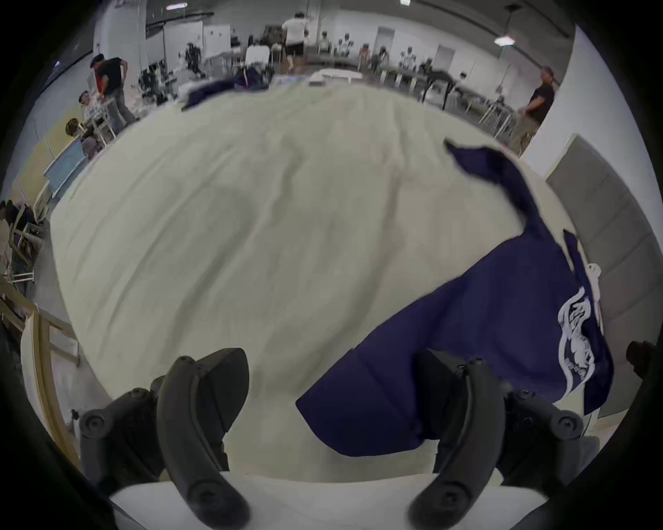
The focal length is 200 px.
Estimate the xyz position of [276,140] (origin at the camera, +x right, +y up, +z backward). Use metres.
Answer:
(-0.082, 0.186, -0.246)

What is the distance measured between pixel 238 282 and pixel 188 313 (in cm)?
4.9

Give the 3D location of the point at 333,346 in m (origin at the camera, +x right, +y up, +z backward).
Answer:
(0.001, -0.055, -0.127)

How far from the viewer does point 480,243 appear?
193mm

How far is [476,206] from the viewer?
0.23 m

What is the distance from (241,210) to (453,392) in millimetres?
209

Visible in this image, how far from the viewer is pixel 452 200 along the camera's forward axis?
0.22m

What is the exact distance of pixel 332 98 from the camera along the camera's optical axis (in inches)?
15.18

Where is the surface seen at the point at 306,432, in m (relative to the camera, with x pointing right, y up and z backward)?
(-0.016, -0.109, -0.097)

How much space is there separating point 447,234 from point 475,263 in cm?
4.5

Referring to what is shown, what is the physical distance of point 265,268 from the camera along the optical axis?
0.15 meters

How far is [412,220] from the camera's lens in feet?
0.63

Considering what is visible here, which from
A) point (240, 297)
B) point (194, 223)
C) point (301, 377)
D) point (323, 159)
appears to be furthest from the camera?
point (323, 159)

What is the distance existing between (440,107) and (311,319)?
3.17 m

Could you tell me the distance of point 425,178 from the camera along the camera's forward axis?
23.8cm

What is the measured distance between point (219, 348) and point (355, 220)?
0.16 metres

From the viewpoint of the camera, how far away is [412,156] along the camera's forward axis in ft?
0.87

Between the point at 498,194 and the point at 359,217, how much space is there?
0.31 m

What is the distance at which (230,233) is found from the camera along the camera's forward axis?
0.529 feet

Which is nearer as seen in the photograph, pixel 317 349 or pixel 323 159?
pixel 317 349

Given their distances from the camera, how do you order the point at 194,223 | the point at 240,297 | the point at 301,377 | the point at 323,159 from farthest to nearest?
the point at 323,159 > the point at 194,223 > the point at 240,297 > the point at 301,377

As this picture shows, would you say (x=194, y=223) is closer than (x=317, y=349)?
No

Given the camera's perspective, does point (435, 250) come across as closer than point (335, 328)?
No
